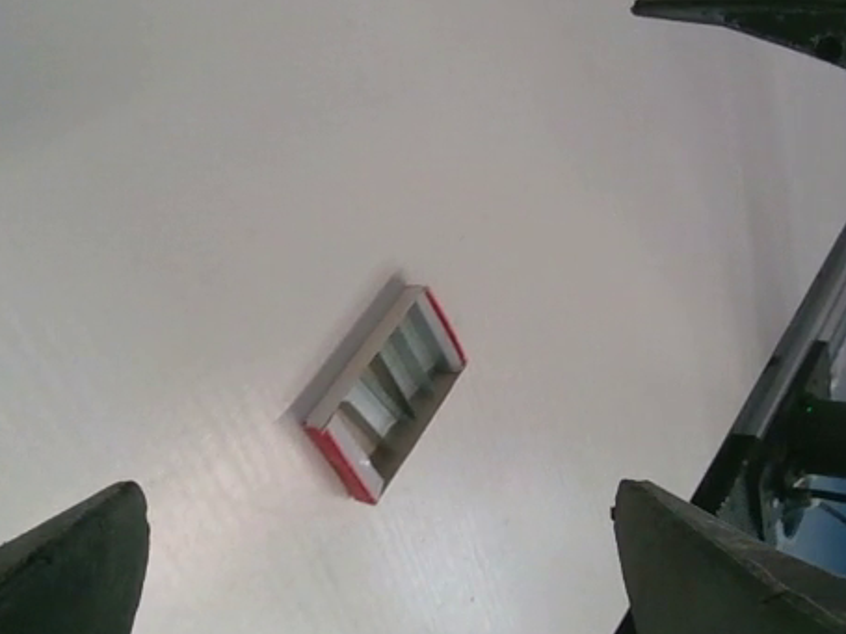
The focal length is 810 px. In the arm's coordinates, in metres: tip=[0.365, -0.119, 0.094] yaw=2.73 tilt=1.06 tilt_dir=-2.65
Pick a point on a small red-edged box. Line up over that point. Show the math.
Small red-edged box: pixel (370, 415)
Where the gripper would land: (134, 448)
Offset right in the picture ≈ 0.089 m
Offset up in the picture ≈ -0.001 m
Picture right, in the arm's axes = (cos(yaw), sin(yaw)) = (cos(2.73), sin(2.73)) = (-0.916, 0.400)
Picture up, in the arm's axes = (-sin(yaw), cos(yaw)) = (-0.400, -0.916)
Move = offset right × picture right + offset up × picture up = 0.089 × (-0.916, 0.400) + (-0.001) × (-0.400, -0.916) = (-0.081, 0.037) m
Goal = tip + move = (0.365, -0.119) + (-0.081, 0.037) = (0.284, -0.082) m
Distance to move = √((-0.081)² + 0.037²) = 0.089 m
Already lined up (within 0.02 m)? 0.089 ≥ 0.02, so no
